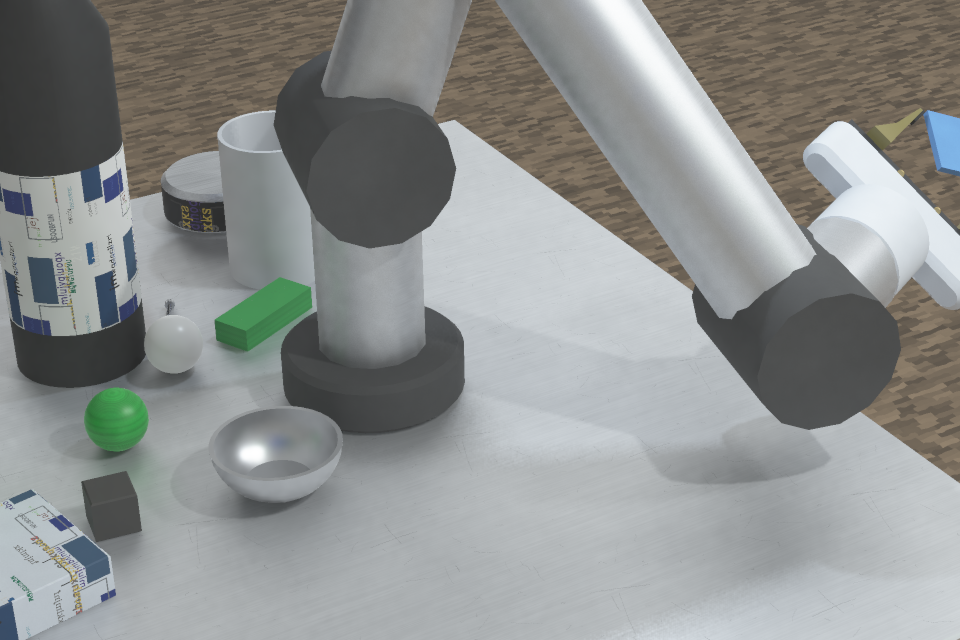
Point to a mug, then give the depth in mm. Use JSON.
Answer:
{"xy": [263, 205], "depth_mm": 1313}

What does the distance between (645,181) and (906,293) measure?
5.491 feet

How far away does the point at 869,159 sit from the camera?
3.973 feet

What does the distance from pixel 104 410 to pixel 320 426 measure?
0.133 metres

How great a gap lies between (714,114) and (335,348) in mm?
286

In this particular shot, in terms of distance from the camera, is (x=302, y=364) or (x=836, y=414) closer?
(x=836, y=414)

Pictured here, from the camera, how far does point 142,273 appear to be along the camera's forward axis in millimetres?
1372

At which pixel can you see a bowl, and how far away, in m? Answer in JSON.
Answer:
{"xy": [276, 452], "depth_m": 1.156}

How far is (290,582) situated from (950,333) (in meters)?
1.705

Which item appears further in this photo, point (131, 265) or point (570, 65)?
point (131, 265)

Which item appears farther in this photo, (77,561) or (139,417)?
(139,417)

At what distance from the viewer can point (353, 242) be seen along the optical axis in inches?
44.08

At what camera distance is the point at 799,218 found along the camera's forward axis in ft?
9.456

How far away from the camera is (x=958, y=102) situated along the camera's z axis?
10.677 ft

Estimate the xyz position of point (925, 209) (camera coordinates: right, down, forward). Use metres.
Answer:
(0.289, -0.072, 1.212)

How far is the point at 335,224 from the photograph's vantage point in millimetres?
1110

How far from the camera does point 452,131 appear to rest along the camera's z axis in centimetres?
158.1

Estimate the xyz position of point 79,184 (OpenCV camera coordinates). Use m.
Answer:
(-0.251, -0.085, 1.169)

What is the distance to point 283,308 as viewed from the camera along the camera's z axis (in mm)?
1295
